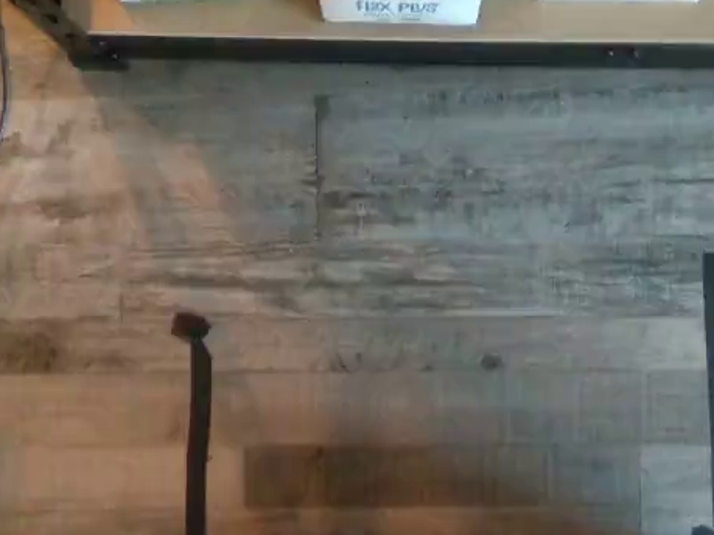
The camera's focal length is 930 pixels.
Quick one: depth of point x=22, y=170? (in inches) 34.2
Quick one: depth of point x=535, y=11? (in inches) 30.5
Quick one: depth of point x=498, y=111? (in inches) 33.3
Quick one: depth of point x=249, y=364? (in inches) 33.1
